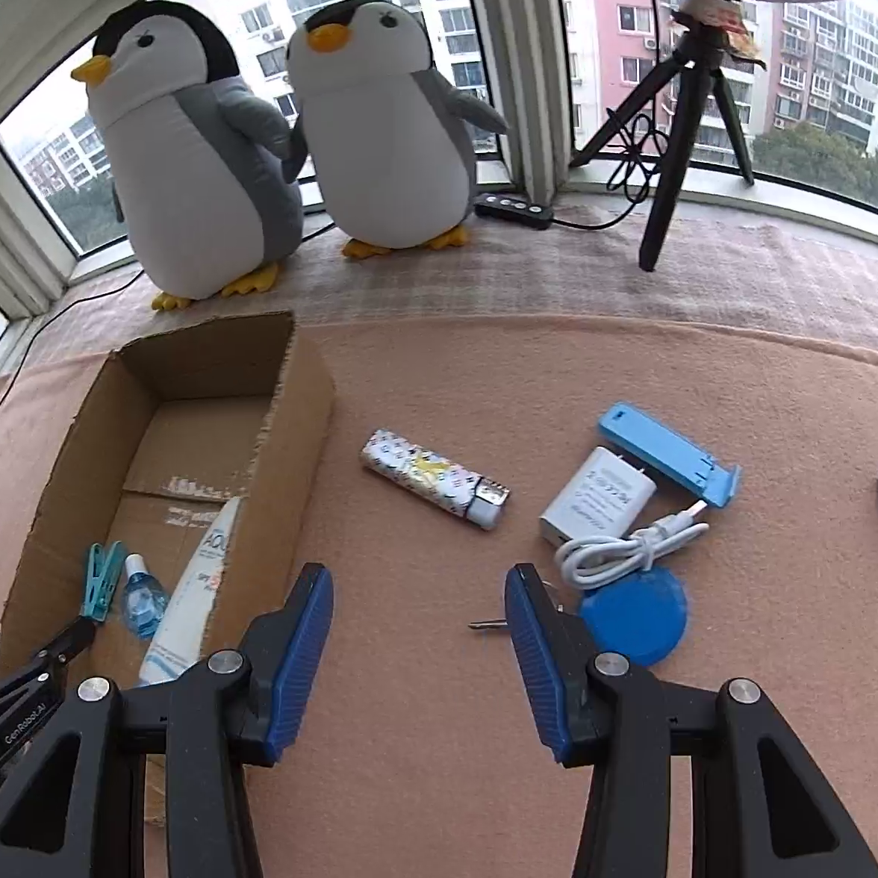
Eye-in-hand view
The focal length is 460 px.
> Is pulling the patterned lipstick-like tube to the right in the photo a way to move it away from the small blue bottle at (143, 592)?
yes
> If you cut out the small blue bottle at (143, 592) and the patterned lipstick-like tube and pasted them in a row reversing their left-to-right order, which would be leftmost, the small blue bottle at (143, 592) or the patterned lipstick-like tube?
the patterned lipstick-like tube
